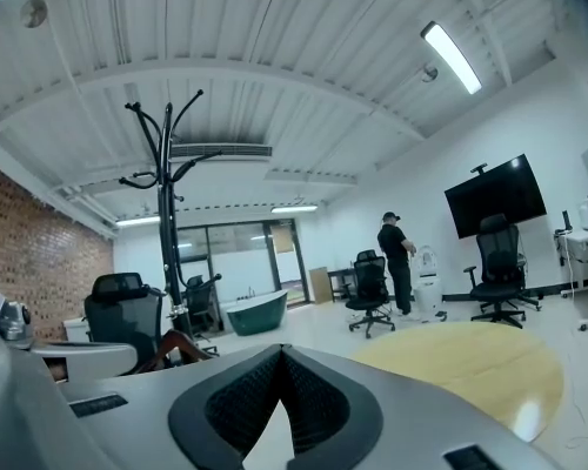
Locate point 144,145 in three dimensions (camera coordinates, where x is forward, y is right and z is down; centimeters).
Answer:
(248.4, -271.6, -177.9)

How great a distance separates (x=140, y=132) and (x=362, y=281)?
521.5cm

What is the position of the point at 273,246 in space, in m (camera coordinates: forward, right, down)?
(7.220, -0.847, 0.456)

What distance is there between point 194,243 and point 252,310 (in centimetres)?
368.1

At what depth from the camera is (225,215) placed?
21.324 feet

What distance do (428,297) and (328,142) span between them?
13.959 ft

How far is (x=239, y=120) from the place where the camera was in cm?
285.2

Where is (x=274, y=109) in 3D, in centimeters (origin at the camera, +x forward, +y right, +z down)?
(282.7, -29.8, -222.8)

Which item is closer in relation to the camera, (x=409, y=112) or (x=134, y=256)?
(x=409, y=112)

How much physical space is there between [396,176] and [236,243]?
19.907 ft

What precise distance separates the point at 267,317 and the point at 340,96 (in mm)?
5237

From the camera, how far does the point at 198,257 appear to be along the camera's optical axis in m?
6.064

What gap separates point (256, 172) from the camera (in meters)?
3.813

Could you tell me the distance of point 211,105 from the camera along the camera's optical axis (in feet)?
7.739

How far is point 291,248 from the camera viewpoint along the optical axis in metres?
7.492

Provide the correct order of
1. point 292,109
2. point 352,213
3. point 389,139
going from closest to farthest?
point 292,109, point 389,139, point 352,213

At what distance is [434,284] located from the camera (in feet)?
11.352

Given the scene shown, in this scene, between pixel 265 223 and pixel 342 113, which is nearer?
pixel 342 113

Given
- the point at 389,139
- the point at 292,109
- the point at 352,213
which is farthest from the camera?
the point at 352,213

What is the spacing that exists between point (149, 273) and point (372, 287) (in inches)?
267.88

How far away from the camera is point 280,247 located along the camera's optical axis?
24.066 feet

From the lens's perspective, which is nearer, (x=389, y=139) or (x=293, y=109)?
(x=293, y=109)

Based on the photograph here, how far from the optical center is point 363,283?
368.3cm
